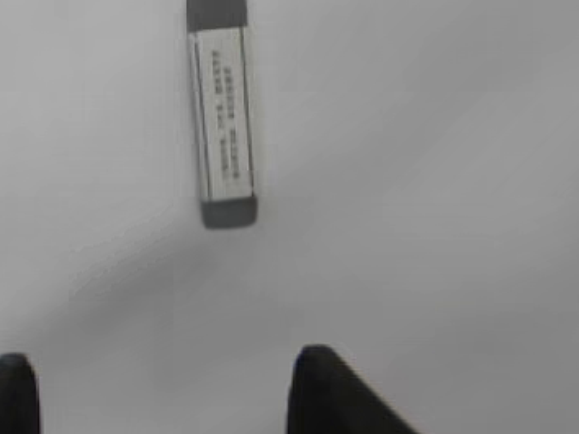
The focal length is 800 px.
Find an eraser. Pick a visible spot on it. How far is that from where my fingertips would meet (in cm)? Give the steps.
Where the fingertips would meet: pixel (169, 413), depth ~ 12.1 cm
Eraser: pixel (223, 105), depth ~ 20.5 cm
Ahead = object depth - fingertip depth = 20.5 - 12.1 = 8.4 cm
Right of the fingertips ~ 1.3 cm
Down from the fingertips ~ -6.1 cm
Straight-line distance = sqrt(ahead**2 + right**2 + down**2) = sqrt(8.4**2 + 1.3**2 + (-6.1)**2) = 10.5 cm
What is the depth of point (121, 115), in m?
0.208
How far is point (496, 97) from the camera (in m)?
0.210
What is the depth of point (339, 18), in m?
0.203
